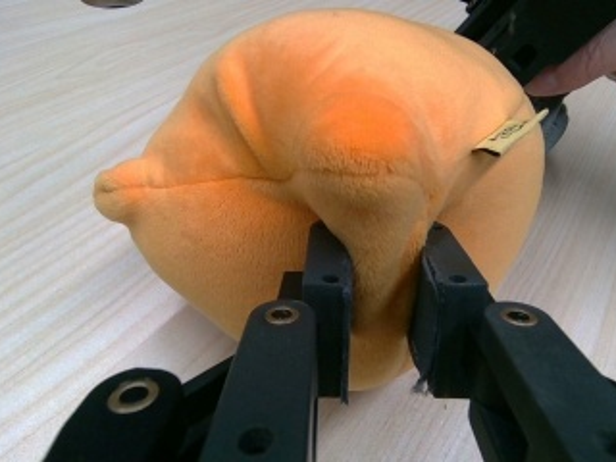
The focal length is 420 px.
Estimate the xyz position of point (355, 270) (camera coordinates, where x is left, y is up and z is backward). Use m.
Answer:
(-0.010, -0.008, -0.084)

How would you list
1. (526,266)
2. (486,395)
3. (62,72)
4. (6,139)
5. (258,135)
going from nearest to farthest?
(486,395) → (258,135) → (526,266) → (6,139) → (62,72)

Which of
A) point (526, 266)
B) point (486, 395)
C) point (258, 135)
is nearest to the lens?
point (486, 395)

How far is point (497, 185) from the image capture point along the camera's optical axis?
0.301 ft

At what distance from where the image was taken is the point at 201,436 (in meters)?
0.063

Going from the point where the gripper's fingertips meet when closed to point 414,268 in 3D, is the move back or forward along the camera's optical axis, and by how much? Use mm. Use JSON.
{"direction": "back", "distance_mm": 27}

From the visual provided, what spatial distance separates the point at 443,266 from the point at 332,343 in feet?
0.083

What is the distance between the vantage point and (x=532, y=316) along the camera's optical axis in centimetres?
6.6

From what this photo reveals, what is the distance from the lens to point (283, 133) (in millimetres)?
86

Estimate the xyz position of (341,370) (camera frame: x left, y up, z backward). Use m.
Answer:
(-0.006, -0.026, -0.078)

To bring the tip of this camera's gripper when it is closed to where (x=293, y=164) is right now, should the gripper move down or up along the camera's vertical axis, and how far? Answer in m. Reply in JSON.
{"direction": "up", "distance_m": 0.020}

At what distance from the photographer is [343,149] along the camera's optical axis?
7.3 cm

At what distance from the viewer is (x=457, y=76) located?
3.87 inches

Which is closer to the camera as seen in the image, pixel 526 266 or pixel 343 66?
pixel 343 66

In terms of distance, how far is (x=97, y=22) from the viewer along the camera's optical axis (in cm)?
31.9

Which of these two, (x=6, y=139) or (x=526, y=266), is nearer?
(x=526, y=266)

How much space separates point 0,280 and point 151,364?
2.91 inches

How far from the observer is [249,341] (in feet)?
0.209

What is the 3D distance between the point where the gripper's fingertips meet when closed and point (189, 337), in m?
0.088

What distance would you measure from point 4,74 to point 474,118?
0.293 m

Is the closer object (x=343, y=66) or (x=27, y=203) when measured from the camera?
(x=343, y=66)

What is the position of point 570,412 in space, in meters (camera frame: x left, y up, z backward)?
(-0.032, -0.022, -0.047)

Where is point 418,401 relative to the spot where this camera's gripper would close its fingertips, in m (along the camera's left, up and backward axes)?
(-0.021, -0.056, -0.038)

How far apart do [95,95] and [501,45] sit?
228 mm

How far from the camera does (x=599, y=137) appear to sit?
0.271m

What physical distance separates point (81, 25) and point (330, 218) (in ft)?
1.059

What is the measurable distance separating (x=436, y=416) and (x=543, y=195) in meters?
0.149
